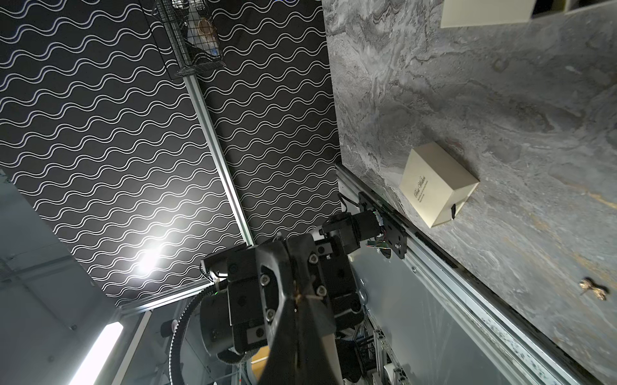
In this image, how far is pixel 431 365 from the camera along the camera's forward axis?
47.9 cm

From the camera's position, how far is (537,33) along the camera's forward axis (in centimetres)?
17.0

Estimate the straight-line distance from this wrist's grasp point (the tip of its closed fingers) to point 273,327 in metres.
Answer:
0.02

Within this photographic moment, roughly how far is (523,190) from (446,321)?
280 mm

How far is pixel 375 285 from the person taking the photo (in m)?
0.71

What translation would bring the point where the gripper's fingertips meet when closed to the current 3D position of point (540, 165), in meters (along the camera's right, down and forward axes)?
(0.214, -0.069, 0.095)

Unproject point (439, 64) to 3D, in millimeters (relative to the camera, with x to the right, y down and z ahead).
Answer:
(172, -141, 263)

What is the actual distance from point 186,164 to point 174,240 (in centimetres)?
26.9

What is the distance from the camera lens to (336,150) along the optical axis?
782 mm

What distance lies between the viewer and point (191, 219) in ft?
2.45

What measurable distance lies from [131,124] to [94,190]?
229 millimetres

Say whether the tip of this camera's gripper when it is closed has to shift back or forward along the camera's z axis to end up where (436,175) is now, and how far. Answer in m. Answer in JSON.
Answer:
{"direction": "forward", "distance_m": 0.174}

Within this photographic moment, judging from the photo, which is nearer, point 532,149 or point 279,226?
point 532,149

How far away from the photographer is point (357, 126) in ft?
1.76

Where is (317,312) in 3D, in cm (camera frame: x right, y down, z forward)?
(0.8, 5.1, 9.5)

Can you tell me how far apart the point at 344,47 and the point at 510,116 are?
39.0 cm

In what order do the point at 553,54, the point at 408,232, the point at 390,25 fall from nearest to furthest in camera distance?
the point at 553,54
the point at 390,25
the point at 408,232

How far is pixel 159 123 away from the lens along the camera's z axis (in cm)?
62.3

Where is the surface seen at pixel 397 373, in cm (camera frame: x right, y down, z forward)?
(30.5, 53.5, 66.6)

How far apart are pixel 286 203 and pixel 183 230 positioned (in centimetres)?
37.0

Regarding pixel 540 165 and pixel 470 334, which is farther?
pixel 470 334

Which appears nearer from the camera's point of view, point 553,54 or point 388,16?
point 553,54

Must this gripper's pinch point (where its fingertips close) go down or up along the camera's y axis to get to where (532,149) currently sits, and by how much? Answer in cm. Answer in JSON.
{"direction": "up", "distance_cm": 8.3}

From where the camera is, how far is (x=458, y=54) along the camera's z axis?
23.6 centimetres

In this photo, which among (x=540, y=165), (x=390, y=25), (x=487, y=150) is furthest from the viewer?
(x=390, y=25)

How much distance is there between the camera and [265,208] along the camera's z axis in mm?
800

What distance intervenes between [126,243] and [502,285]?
952 millimetres
